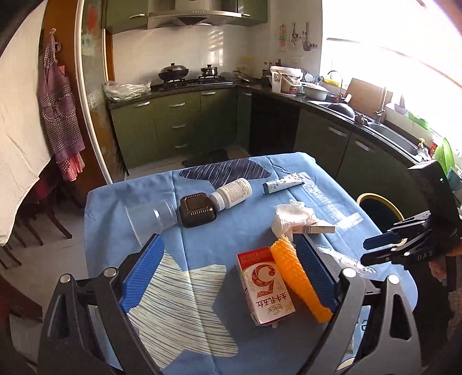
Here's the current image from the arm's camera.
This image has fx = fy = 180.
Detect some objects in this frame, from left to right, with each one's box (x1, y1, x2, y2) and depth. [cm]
1. clear plastic package: [103, 80, 151, 101]; 113.9 cm
2. clear plastic cup: [125, 200, 178, 246]; 27.4 cm
3. black wok: [158, 63, 189, 81]; 139.0 cm
4. dark brown plastic container: [179, 192, 216, 227]; 33.3 cm
5. white pill bottle: [208, 178, 252, 213]; 34.5 cm
6. small cardboard box: [236, 247, 295, 326]; 19.8 cm
7. white toothpaste tube: [263, 173, 304, 194]; 41.4 cm
8. white plastic bucket: [270, 66, 303, 96]; 105.8 cm
9. orange plastic corn toy: [270, 237, 332, 323]; 21.5 cm
10. crumpled white tissue: [271, 200, 319, 242]; 28.0 cm
11. small cardboard box: [292, 220, 335, 235]; 27.8 cm
12. black wok: [327, 103, 355, 119]; 88.9 cm

